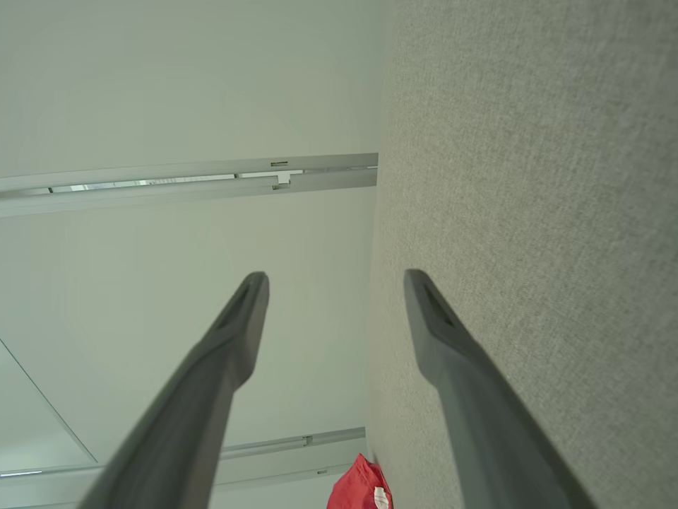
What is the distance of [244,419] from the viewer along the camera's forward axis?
116.0 cm

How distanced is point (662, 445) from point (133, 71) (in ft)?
2.533

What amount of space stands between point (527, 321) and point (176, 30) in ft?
2.239

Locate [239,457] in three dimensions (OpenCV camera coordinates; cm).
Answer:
(-36.0, 73.5, 124.1)

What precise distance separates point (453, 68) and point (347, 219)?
0.603 m

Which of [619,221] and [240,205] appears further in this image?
[240,205]

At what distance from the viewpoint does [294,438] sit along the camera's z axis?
1.269 m

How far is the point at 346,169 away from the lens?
75.7 cm

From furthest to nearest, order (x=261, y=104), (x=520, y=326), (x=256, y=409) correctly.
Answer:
(x=256, y=409) > (x=261, y=104) > (x=520, y=326)

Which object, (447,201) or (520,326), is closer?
(520,326)

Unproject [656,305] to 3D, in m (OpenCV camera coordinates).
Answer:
(0.100, 0.016, 0.111)

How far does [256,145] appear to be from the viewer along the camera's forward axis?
70.0 centimetres

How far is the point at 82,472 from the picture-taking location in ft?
3.569

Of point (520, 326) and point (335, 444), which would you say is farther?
point (335, 444)

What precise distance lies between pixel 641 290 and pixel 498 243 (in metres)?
0.071

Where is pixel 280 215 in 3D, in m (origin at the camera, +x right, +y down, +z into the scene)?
(-0.130, -0.086, 0.780)

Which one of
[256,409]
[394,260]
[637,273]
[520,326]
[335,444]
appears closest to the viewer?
[637,273]

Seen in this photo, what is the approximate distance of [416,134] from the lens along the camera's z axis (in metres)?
0.275

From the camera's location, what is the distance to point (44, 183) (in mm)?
651

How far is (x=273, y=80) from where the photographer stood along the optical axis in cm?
64.0

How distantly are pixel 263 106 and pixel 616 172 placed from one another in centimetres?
64.7

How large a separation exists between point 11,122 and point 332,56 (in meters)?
0.603

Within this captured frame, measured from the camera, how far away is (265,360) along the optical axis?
101.9cm
